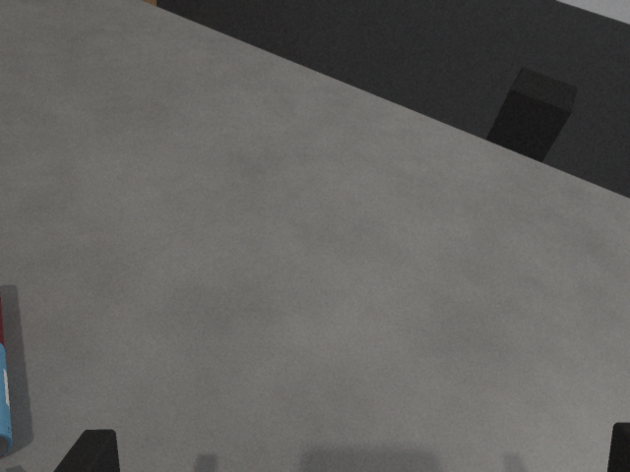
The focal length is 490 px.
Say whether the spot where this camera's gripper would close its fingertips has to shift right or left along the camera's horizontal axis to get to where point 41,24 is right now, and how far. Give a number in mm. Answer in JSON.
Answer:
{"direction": "left", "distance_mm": 226}

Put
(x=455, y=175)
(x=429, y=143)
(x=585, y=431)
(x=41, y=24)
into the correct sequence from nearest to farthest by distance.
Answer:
(x=585, y=431) < (x=455, y=175) < (x=429, y=143) < (x=41, y=24)

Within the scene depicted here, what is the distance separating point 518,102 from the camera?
3.537 feet

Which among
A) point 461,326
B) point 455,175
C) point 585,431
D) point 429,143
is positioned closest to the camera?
point 585,431

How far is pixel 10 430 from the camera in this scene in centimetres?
15.2

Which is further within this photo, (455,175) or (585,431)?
(455,175)

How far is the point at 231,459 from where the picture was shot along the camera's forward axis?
16.9 cm

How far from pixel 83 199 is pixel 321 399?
0.158 m

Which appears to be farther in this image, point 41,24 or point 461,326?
point 41,24

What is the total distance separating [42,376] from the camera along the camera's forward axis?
0.178 meters

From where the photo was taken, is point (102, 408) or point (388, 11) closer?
point (102, 408)

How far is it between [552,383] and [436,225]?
0.350ft

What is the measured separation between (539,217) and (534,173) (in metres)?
0.056

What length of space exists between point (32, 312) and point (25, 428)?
5.0cm

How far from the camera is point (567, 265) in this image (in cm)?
28.4

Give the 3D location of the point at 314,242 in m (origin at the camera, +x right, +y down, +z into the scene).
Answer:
(0.000, 0.003, 0.259)

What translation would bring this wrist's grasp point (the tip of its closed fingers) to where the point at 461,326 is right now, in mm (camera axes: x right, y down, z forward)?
(60, -3, 136)

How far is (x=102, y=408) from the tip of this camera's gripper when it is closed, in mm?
115

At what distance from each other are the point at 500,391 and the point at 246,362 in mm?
109

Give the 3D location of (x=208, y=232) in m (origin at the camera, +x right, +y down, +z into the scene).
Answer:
(-0.054, -0.002, 0.249)

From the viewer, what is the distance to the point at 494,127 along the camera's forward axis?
1131 mm

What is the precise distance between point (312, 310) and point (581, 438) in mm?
123

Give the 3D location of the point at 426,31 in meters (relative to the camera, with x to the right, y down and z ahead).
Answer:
(0.570, -1.043, 2.500)

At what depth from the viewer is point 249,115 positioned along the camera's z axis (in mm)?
343

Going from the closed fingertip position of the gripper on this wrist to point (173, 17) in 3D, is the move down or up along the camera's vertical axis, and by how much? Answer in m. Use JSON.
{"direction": "up", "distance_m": 0.247}

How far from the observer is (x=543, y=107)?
105.9 centimetres

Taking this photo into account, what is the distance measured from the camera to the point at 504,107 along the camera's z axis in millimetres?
1097
